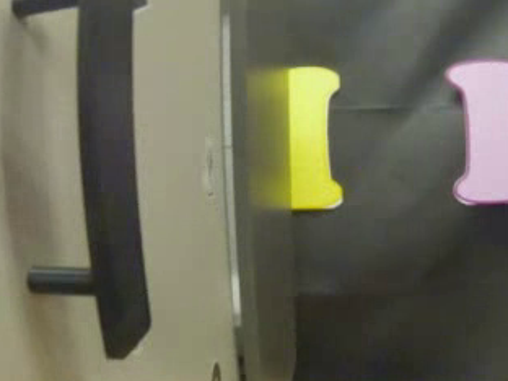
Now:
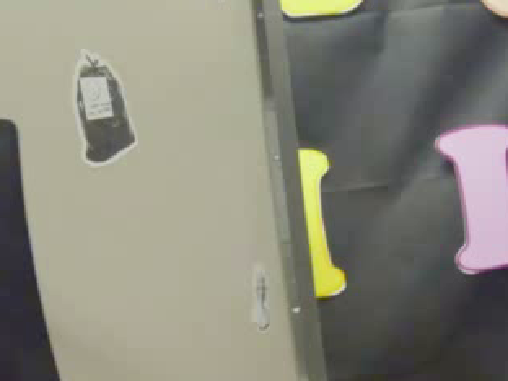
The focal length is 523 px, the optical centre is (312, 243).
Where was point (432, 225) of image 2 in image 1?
[434, 152]
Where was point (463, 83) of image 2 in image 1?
[484, 20]
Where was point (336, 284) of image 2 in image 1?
[330, 198]
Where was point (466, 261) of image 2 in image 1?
[464, 192]
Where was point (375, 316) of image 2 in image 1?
[362, 234]
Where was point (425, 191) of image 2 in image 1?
[432, 118]
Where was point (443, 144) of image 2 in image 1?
[454, 75]
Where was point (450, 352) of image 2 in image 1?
[438, 285]
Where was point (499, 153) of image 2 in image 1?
out of view
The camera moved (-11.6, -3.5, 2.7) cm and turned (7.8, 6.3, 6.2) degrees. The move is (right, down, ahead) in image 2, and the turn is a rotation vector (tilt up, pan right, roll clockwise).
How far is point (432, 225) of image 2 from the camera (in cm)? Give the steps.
Same point in image 1: (434, 152)
Lens distortion: too large to triangulate
Depth by eye ≈ 98.0 cm
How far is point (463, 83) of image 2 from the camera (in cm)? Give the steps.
Same point in image 1: (484, 20)
Lens distortion: too large to triangulate
Depth by eye ≈ 97.2 cm
